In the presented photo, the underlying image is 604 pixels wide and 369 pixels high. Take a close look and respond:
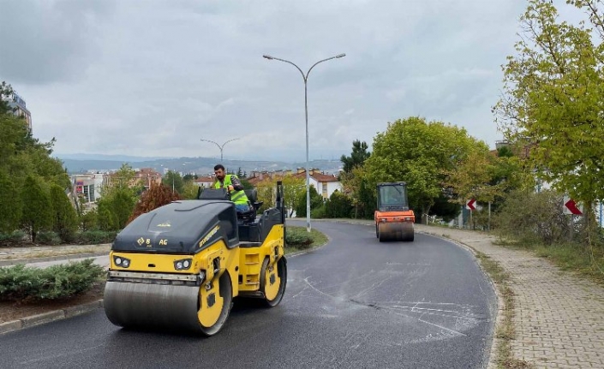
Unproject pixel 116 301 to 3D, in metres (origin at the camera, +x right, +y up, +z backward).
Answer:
(-2.16, -1.36, -6.16)

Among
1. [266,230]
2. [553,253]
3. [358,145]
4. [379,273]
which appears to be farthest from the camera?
[358,145]

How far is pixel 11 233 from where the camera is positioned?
63.9 feet

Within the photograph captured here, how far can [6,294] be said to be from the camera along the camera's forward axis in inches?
298

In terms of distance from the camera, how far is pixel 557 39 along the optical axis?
13062 mm

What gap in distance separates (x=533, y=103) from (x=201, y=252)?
9.23m

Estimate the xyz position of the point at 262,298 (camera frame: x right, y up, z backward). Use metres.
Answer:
(-0.60, -1.74, -8.08)

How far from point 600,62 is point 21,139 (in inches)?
1535

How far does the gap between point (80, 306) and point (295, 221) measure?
43.4m

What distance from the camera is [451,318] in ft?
25.8

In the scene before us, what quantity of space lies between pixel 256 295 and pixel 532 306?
14.6 ft

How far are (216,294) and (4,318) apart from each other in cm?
287

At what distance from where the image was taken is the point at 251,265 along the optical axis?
7660 mm

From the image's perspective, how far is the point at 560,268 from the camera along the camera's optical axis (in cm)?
1305

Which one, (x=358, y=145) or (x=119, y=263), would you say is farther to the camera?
(x=358, y=145)

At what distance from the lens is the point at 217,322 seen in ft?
21.9

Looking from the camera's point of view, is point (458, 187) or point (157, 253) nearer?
point (157, 253)

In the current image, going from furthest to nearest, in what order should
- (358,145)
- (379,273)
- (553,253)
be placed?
(358,145), (553,253), (379,273)

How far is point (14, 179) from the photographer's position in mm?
25547

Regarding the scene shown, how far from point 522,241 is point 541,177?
8894 millimetres

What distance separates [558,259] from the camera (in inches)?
573

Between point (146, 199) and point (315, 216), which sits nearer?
point (146, 199)

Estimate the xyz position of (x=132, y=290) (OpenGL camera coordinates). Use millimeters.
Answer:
(-1948, -1220, -6090)
